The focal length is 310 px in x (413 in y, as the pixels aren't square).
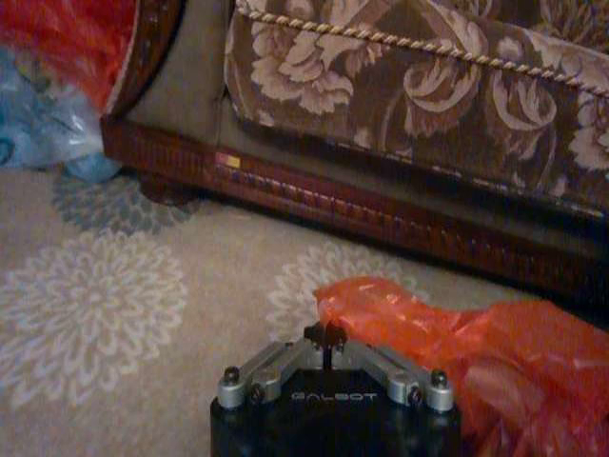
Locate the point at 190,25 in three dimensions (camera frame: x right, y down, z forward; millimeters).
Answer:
(-234, -305, 608)

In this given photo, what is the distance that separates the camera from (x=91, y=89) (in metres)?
0.728

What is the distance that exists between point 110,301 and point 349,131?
521 mm

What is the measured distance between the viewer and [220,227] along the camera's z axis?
80.7 cm

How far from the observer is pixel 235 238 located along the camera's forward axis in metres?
0.791

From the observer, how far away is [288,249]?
0.807 meters

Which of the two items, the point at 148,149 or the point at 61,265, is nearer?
the point at 61,265

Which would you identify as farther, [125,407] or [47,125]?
[47,125]

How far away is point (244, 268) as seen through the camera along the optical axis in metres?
0.728

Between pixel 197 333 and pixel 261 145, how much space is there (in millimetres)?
336

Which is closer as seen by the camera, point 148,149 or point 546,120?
point 546,120

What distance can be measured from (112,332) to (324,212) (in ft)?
1.554

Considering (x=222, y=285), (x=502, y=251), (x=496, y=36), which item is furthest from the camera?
(x=502, y=251)

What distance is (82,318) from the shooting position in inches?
21.90

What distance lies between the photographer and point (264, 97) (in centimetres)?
58.3

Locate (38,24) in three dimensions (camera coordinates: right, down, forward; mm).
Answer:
(-583, -335, 666)

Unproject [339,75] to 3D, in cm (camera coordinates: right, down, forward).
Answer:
(5.4, -21.3, 56.3)

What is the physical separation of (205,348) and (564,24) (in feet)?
4.347

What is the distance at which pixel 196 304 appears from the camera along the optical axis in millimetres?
634

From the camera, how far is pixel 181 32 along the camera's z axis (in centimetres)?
61.7

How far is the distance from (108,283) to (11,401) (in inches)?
7.92

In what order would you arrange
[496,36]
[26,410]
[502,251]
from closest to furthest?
[26,410] → [496,36] → [502,251]

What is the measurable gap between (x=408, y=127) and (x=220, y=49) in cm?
39.0
